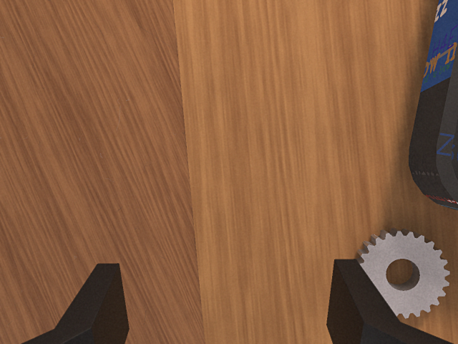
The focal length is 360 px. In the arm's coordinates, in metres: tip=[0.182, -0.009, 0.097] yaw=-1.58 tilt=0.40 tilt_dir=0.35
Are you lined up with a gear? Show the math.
Gear: at (421, 277)
Going straight down, the gripper lands at: (250, 238)
Gap right in the picture: about 0.078 m
Gap up in the picture: about -0.016 m
Picture right, in the arm's axes = (cos(yaw), sin(yaw)) = (cos(-1.58), sin(-1.58)) = (-0.009, -1.000)
Picture up, in the arm's axes = (-sin(yaw), cos(yaw)) = (1.000, -0.009)
Move = gap right * picture right + gap up * picture up = 0.078 * (-0.009, -1.000) + (-0.016) * (1.000, -0.009) = (-0.017, -0.078) m
Goal = tip + move = (0.182, -0.009) + (-0.017, -0.078) = (0.165, -0.087) m
Distance to move = sqrt((-0.017)^2 + (-0.078)^2) = 0.080 m
Lined up (within 0.02 m)? 0.080 >= 0.02, so no
